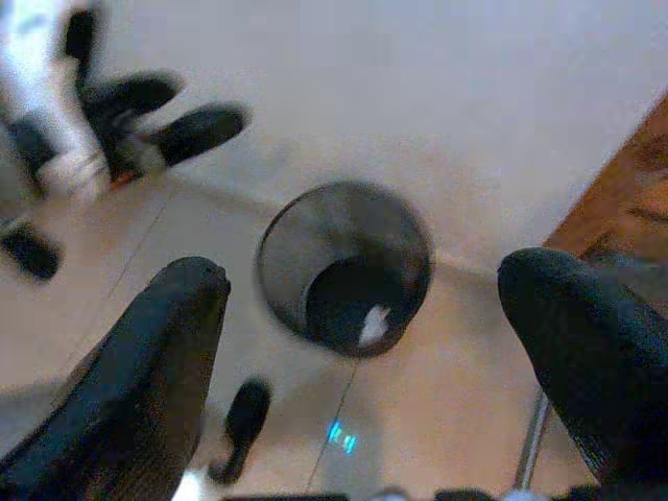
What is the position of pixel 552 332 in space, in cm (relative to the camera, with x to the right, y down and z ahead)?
(4.5, 1.8, 8.5)

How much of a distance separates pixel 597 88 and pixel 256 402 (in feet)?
2.23

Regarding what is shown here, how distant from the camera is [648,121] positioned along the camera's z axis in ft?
1.24

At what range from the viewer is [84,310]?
3.008 feet

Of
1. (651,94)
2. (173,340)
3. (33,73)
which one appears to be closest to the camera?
(173,340)

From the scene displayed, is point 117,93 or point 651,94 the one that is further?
point 651,94

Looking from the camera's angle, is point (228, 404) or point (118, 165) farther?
point (228, 404)

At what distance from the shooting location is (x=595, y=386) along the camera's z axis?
73 millimetres

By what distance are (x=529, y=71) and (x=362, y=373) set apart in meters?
0.56

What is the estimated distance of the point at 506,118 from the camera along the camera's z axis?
16.89 inches

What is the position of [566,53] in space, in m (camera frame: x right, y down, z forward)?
(0.195, -0.160, 0.347)

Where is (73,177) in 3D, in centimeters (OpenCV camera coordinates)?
(-14.6, -3.8, 23.5)

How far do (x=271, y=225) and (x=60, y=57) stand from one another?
1.413ft

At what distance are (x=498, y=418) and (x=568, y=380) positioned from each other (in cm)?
70.1

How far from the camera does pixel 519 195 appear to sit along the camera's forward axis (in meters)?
0.52

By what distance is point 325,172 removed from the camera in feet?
2.19

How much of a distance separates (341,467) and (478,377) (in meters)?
0.28

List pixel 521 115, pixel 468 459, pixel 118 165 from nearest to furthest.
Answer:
1. pixel 118 165
2. pixel 521 115
3. pixel 468 459

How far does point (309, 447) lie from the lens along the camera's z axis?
0.72 meters

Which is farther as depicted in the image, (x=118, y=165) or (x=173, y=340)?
(x=118, y=165)

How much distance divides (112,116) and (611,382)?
25.6cm

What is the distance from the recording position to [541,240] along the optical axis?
572mm

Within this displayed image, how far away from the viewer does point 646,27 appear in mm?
307
